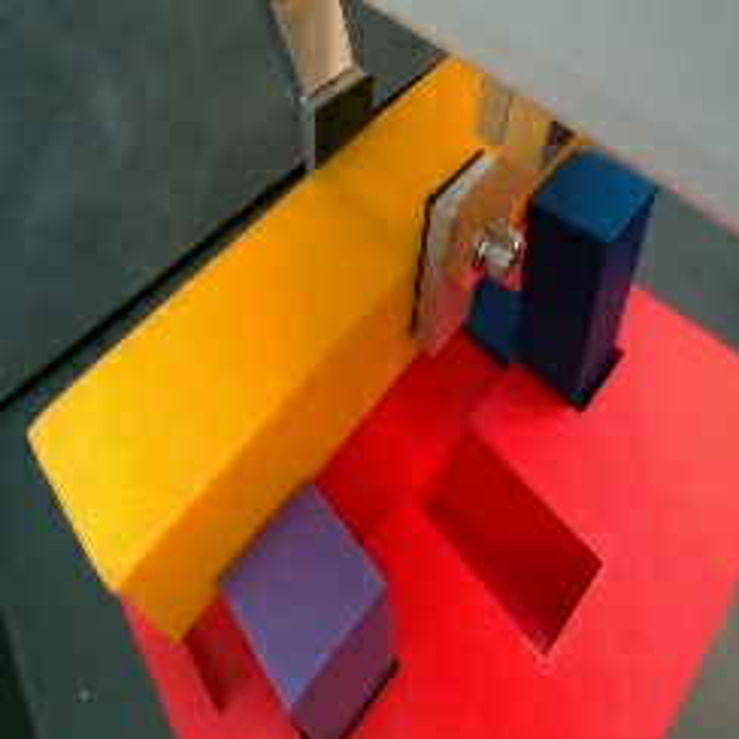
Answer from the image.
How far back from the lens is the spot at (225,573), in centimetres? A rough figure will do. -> about 11 centimetres
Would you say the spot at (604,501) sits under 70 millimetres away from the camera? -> no
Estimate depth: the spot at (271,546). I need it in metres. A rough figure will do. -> about 0.12 metres
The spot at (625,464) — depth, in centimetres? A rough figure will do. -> about 18 centimetres
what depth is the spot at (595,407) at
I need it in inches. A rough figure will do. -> about 8 inches
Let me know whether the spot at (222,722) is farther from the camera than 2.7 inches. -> yes
